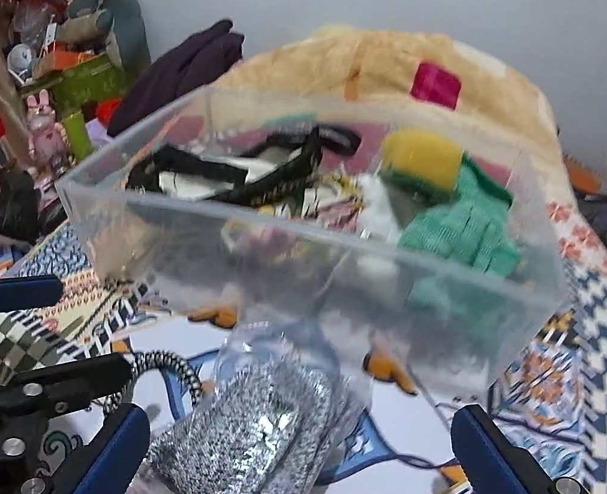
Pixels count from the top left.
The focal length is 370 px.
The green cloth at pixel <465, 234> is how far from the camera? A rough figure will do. 6in.
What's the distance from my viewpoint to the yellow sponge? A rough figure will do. 7in.
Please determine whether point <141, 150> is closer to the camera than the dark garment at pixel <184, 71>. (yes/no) Yes.
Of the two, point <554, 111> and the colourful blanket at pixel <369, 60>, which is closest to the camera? The colourful blanket at pixel <369, 60>.
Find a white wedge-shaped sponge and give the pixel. Not in the image.
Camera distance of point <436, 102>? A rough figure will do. 23in.
